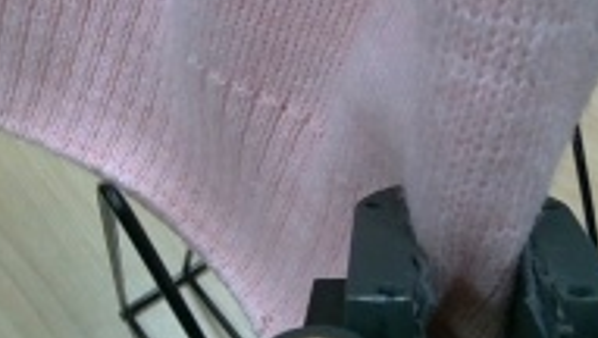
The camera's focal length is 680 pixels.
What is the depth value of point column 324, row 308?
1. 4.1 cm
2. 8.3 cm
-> 2. 8.3 cm
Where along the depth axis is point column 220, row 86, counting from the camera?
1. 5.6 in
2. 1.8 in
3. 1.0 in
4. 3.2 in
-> 1. 5.6 in
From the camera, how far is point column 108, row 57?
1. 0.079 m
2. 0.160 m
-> 2. 0.160 m
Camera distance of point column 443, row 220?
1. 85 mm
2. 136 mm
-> 1. 85 mm
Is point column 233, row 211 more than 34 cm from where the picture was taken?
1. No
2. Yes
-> 1. No
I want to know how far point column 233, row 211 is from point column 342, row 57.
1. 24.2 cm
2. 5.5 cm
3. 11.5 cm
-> 2. 5.5 cm
